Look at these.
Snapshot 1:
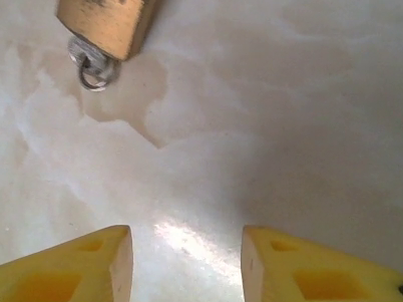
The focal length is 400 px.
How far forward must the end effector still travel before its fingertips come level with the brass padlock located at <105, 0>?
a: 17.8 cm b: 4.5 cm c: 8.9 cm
b
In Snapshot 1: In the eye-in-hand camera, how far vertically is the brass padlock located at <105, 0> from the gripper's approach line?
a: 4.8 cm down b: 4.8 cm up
b
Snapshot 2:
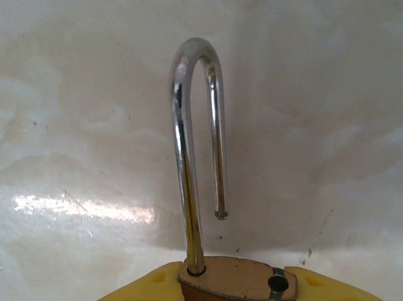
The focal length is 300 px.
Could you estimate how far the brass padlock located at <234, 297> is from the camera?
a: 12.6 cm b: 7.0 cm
b
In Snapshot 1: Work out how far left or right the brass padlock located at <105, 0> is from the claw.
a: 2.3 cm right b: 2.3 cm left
b
